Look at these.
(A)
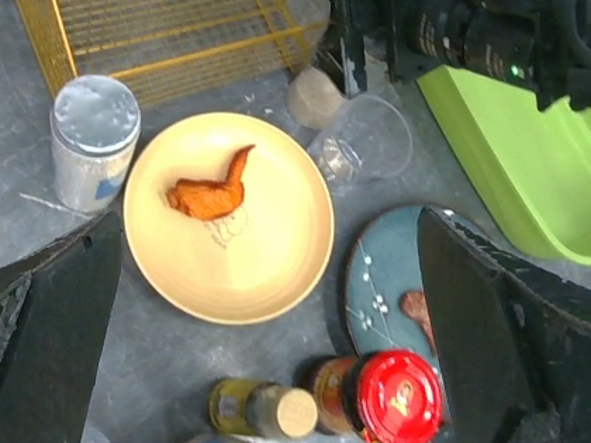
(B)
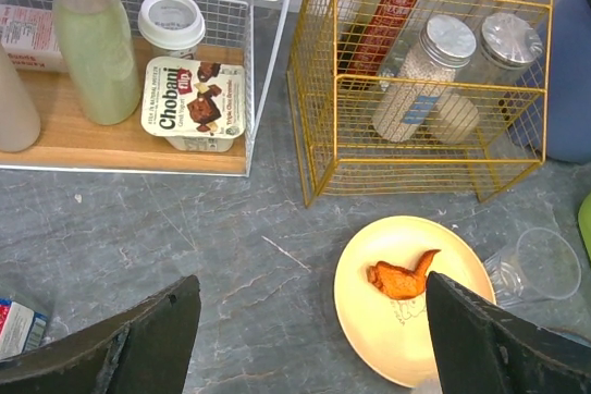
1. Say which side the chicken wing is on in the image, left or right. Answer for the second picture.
right
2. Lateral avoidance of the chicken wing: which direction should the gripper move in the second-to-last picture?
right
